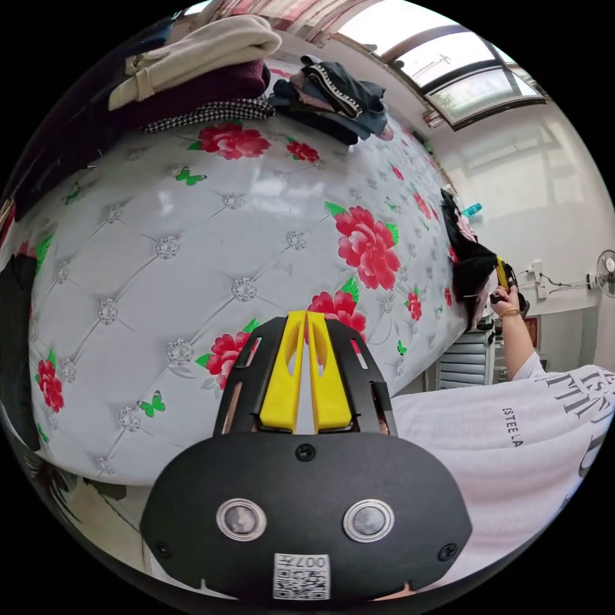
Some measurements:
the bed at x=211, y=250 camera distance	8.9 inches
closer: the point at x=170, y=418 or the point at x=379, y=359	The point at x=170, y=418
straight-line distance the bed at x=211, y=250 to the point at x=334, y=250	8.5 inches
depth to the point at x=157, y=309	7.2 inches
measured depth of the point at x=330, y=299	12.3 inches
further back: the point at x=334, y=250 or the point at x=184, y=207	The point at x=334, y=250
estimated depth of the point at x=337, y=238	13.4 inches
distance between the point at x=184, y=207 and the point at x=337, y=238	11.0 inches
